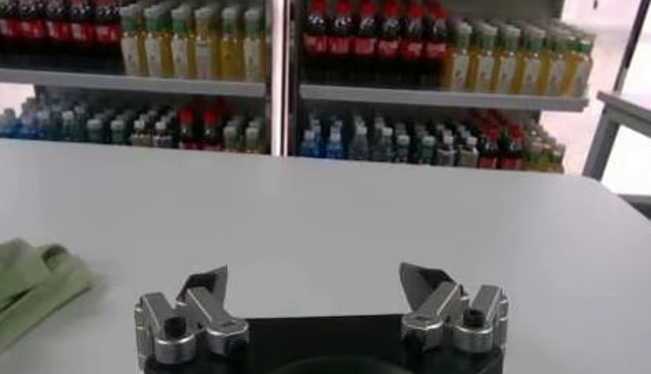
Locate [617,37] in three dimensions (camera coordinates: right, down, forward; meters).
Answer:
(1.002, -0.511, 1.548)

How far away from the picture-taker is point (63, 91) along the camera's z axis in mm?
1604

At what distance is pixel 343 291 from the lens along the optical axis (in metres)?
0.358

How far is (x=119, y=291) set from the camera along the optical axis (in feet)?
1.129

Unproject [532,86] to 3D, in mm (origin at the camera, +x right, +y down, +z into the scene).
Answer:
(622, -299, 1357)

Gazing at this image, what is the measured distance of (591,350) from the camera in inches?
12.12

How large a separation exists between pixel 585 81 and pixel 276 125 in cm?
93.0

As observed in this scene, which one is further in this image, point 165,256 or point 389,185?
point 389,185

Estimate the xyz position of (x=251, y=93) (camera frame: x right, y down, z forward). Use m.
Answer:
(-0.222, -0.278, 1.358)

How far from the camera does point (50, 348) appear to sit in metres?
0.286

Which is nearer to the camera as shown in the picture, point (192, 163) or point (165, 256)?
point (165, 256)

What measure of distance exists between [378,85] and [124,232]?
1.063 meters

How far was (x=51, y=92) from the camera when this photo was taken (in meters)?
1.614

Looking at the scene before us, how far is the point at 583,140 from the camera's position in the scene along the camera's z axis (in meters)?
1.825

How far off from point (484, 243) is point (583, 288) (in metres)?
0.092

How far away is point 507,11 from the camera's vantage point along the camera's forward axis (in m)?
1.587

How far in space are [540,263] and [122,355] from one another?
13.84 inches

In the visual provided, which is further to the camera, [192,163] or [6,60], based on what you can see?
[6,60]

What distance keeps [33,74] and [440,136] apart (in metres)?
1.258

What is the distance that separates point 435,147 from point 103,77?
1.024 meters

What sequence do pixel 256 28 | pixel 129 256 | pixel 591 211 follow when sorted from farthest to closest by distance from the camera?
pixel 256 28
pixel 591 211
pixel 129 256

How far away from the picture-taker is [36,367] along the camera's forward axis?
271mm

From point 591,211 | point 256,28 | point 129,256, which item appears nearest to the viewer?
point 129,256
